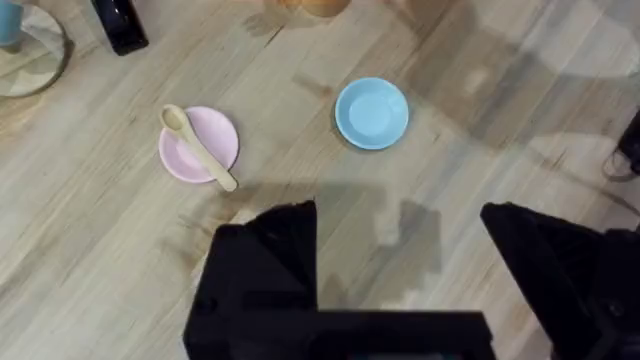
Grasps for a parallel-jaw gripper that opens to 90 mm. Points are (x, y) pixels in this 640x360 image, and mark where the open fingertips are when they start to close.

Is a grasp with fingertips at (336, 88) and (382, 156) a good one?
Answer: Yes

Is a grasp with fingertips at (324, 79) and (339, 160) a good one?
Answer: No

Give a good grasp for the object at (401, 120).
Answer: [[336, 91], [403, 140]]

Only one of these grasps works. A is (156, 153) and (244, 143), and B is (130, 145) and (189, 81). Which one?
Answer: A

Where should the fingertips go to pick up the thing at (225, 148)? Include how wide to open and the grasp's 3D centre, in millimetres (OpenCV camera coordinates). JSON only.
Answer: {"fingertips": [[173, 181], [231, 115]], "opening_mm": 90, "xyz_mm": [-119, -37, 379]}

